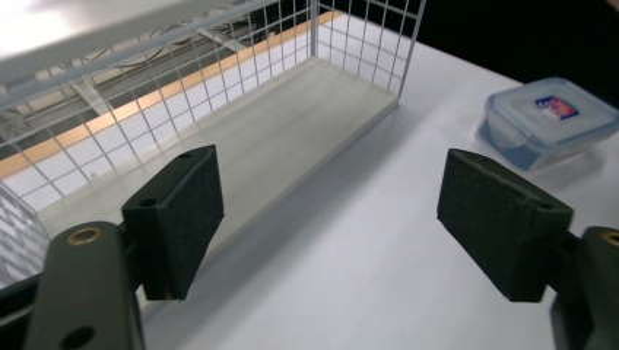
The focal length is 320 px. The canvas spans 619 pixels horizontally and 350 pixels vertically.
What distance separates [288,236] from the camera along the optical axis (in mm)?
294

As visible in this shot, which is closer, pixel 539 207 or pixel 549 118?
pixel 539 207

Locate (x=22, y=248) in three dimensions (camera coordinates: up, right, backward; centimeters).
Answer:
(-6.3, -24.6, -27.0)

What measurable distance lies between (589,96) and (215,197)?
447 millimetres

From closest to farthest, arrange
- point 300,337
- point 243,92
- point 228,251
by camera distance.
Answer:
point 300,337 < point 228,251 < point 243,92

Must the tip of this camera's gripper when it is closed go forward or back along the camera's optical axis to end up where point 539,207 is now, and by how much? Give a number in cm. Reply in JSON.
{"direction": "back", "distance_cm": 4.1}

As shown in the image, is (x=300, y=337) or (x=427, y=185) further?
(x=427, y=185)

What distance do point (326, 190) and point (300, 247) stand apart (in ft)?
0.23

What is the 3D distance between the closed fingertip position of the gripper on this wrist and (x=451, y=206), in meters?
0.04

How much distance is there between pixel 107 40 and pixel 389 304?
25.2 cm

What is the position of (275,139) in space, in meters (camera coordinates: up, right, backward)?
(0.041, -0.039, -0.361)

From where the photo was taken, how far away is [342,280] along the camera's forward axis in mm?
267

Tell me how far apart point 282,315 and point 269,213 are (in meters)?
0.10

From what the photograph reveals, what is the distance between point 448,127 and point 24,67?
15.70 inches

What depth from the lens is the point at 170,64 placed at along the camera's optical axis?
1613mm

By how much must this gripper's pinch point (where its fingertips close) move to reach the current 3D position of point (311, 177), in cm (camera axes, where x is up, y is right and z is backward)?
(0.0, -0.8, -23.0)

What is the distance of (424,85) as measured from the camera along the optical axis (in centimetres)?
45.8

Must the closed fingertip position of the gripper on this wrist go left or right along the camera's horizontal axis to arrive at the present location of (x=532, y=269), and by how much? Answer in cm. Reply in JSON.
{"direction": "right", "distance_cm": 4.4}

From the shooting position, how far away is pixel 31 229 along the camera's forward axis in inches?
11.28

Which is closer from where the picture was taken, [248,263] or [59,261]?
[59,261]

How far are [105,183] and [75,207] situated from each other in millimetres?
35

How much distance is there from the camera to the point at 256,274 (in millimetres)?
270

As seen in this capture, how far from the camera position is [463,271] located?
274mm

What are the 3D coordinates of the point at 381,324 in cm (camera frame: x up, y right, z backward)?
(-11.6, 5.6, -24.5)

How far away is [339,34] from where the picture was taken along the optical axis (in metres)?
0.55

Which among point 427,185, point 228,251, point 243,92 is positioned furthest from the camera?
point 243,92

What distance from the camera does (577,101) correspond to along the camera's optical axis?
14.06 inches
